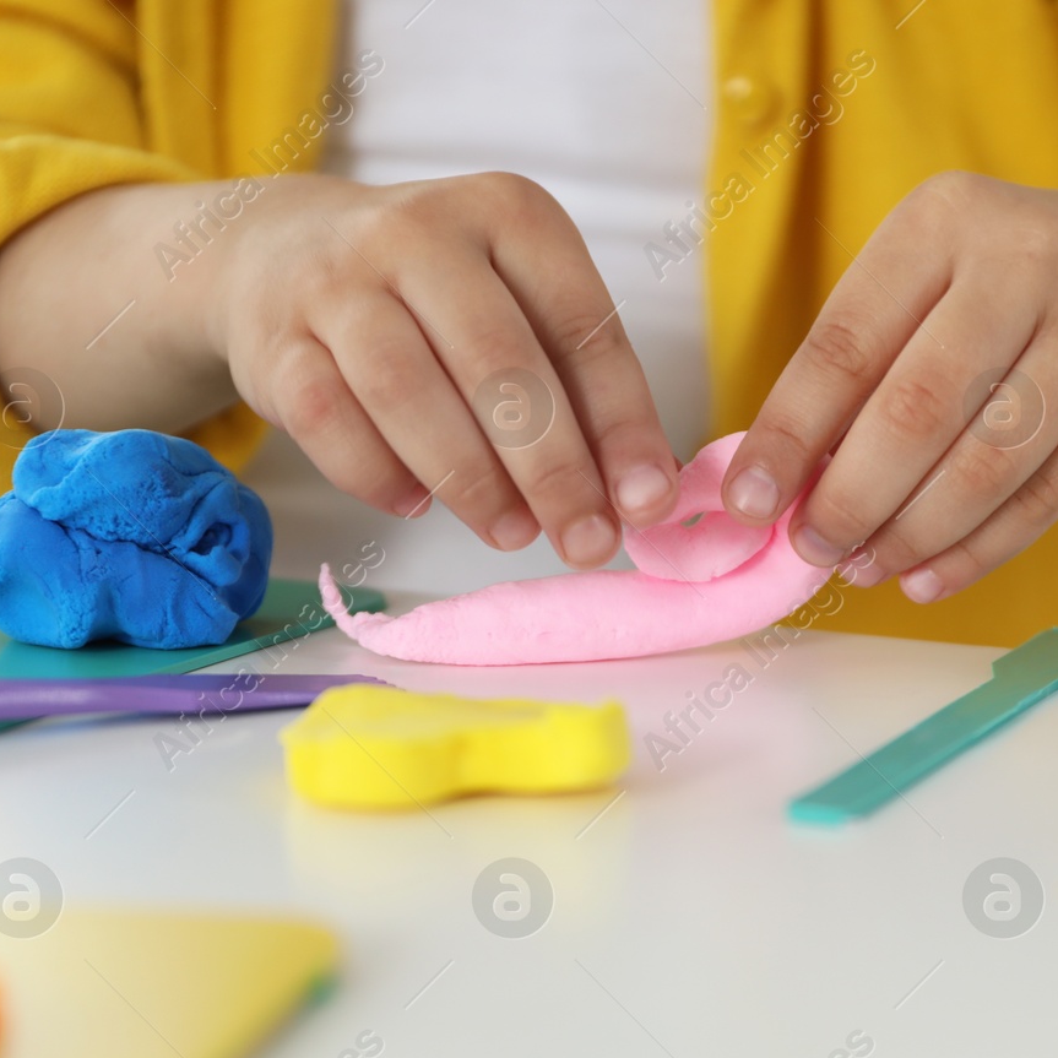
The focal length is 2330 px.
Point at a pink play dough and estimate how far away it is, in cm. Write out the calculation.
Location: (614, 605)
Edge pixels: (359, 644), (830, 569)
Apparent size = √((830 − 359)² + (644 − 569)²) = 477 px
Physical size ≈ 8.7 cm
Depth = focal length × physical size ÷ apparent size = 2330 × 8.7 ÷ 477 = 42.5 cm
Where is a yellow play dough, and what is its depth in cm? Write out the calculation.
Location: (448, 745)
Edge pixels: (283, 749), (628, 745)
Apparent size = √((628 − 283)² + (749 − 745)²) = 345 px
Physical size ≈ 5.1 cm
Depth = focal length × physical size ÷ apparent size = 2330 × 5.1 ÷ 345 = 34.4 cm
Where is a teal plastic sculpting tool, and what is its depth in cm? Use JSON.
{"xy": [960, 722], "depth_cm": 37.7}
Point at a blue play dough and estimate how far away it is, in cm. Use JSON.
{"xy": [120, 543], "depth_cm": 43.2}
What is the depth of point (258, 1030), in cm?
28.4
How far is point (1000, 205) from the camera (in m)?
0.405
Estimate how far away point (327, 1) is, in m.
0.579
